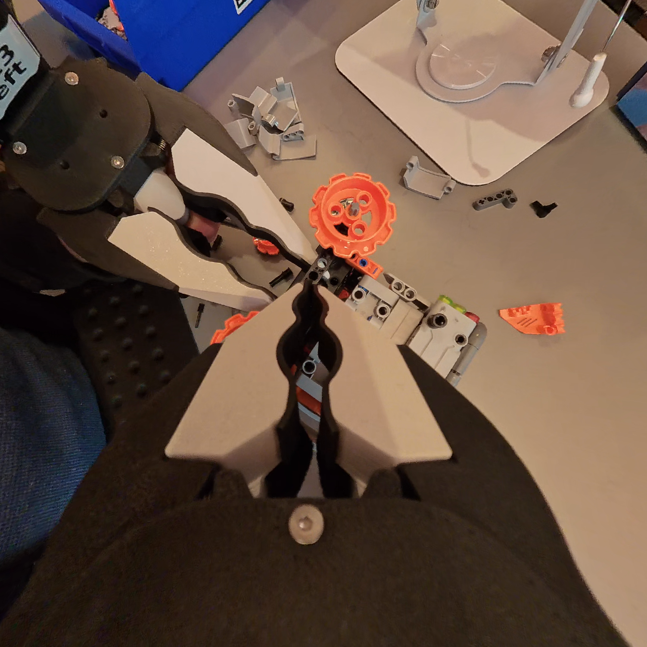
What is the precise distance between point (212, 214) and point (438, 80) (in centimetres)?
27.0

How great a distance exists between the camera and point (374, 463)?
67 mm

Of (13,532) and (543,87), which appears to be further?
(543,87)

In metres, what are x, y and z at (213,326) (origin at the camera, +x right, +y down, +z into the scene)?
(-0.104, 0.003, 0.274)

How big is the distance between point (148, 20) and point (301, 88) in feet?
0.49

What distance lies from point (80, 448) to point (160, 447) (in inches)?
7.45

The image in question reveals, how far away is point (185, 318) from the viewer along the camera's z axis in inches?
10.79

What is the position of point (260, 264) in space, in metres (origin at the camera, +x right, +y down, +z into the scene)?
(-0.061, -0.056, 0.282)

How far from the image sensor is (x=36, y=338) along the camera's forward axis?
0.22 meters

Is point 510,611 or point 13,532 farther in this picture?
point 13,532

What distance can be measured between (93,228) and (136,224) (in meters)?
0.02

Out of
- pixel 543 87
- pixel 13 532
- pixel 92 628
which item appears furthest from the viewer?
pixel 543 87

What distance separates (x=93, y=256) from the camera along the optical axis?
0.14 m

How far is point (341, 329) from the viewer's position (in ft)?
0.34

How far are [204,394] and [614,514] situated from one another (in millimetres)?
293

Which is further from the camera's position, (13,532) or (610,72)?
(610,72)

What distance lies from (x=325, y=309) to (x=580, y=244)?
26.2 cm

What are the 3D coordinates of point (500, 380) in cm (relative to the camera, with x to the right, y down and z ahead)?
(13.7, 4.4, 24.4)

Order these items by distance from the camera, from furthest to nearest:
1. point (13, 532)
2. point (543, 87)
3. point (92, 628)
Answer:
point (543, 87) > point (13, 532) > point (92, 628)

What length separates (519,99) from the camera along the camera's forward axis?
0.29 metres

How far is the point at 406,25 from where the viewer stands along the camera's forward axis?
0.32 m

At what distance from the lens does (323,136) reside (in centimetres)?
30.4

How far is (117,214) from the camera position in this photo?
148 millimetres
